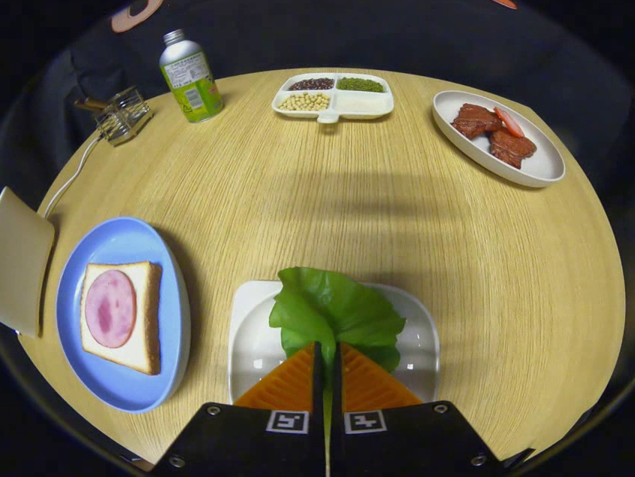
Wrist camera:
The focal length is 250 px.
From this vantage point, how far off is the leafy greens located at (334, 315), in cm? About 14.3cm.
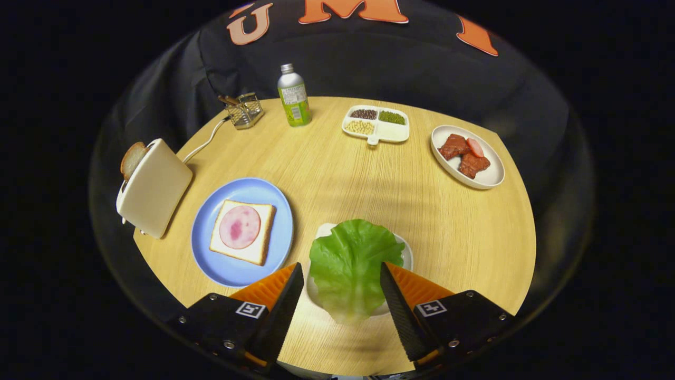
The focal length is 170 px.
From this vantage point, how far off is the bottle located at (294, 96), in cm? About 31.6cm.
